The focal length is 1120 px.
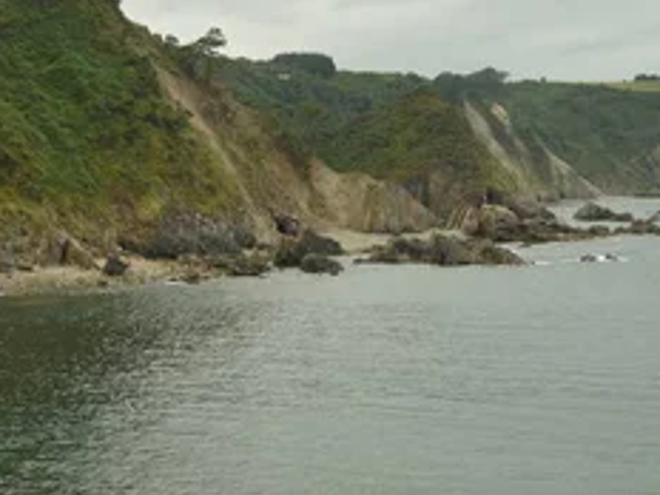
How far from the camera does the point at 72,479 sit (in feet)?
95.6

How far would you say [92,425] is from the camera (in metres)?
36.2

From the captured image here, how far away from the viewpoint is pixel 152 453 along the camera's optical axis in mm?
32782

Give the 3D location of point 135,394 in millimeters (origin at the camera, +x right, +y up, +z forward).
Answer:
(-7414, -5581, 42099)

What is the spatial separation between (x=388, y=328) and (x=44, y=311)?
20536 mm

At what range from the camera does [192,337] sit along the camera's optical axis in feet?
193

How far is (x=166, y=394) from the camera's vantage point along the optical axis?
139ft

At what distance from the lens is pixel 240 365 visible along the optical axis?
50.2m

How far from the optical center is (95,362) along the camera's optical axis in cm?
4863

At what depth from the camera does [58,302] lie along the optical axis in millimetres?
71419

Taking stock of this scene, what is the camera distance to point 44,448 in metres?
32.7

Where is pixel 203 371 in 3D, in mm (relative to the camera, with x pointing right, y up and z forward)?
(-5494, -5348, 48160)

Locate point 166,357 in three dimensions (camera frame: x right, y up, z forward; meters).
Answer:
(-7.60, -5.09, 51.53)
